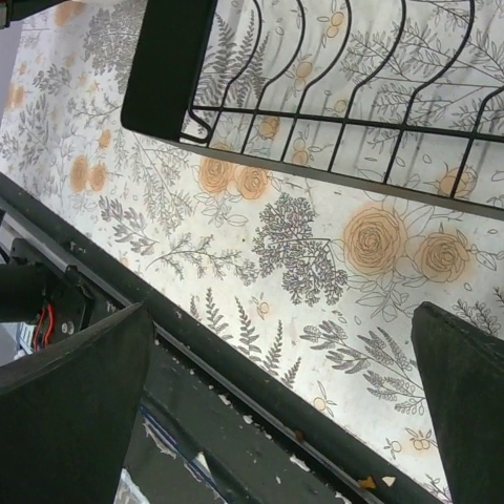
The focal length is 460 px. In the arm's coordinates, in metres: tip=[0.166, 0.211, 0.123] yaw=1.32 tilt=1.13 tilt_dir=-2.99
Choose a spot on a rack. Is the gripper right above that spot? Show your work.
Rack: at (188, 105)
Spot straight below the gripper: (425, 310)
Error right in the picture ≈ -0.160 m
Error up in the picture ≈ 0.149 m
Picture right, in the arm's axes = (cos(yaw), sin(yaw)) = (cos(1.32), sin(1.32)) = (0.248, 0.969)
Picture up, in the arm's axes = (-sin(yaw), cos(yaw)) = (-0.969, 0.248)
Move = error right * picture right + error up * picture up = -0.160 * (0.248, 0.969) + 0.149 * (-0.969, 0.248) = (-0.184, -0.118) m
Target = tip + move = (0.166, 0.211) + (-0.184, -0.118) = (-0.018, 0.093) m
Length of the move = sqrt((-0.184)^2 + (-0.118)^2) = 0.219 m
Lined up (within 0.02 m)? 0.219 >= 0.02, so no
